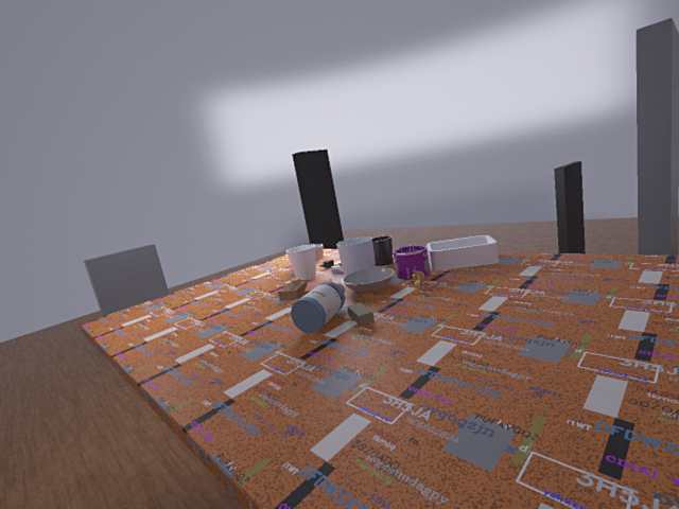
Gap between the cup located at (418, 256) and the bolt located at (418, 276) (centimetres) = 3
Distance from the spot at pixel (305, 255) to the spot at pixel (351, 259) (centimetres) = 17
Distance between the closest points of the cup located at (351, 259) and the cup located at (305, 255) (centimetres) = 10
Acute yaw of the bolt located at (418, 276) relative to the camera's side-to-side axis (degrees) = 73
